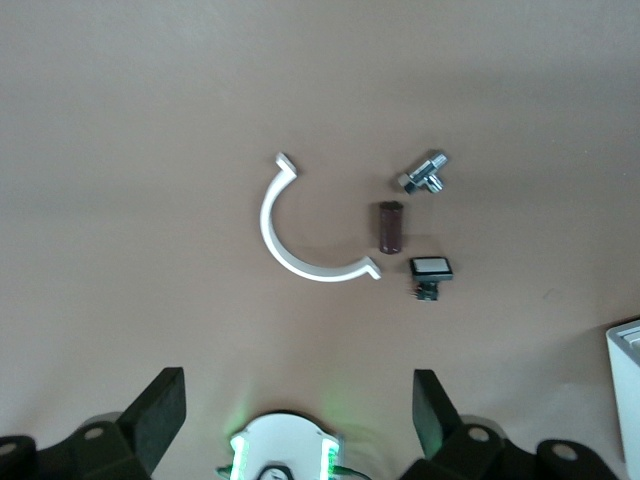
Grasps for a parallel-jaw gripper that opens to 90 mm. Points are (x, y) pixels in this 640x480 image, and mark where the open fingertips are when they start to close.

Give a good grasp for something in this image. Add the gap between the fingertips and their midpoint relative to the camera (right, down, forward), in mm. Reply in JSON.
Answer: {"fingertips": [[397, 269], [456, 274]], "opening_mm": 81, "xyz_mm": [139, 37, 519]}

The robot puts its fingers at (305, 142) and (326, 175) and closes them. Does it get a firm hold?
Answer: No

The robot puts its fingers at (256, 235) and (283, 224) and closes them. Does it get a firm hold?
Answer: Yes

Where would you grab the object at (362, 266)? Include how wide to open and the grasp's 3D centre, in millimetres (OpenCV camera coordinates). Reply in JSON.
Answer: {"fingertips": [[279, 266], [298, 249]], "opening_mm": 39, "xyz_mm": [-46, 18, 519]}

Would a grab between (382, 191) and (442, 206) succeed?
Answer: No

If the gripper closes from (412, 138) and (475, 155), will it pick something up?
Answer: No

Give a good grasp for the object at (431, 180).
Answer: [[411, 157], [440, 193]]

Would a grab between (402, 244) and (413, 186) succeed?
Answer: No

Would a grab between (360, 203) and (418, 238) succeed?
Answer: Yes

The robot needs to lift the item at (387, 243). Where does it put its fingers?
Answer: [[371, 226], [408, 225]]

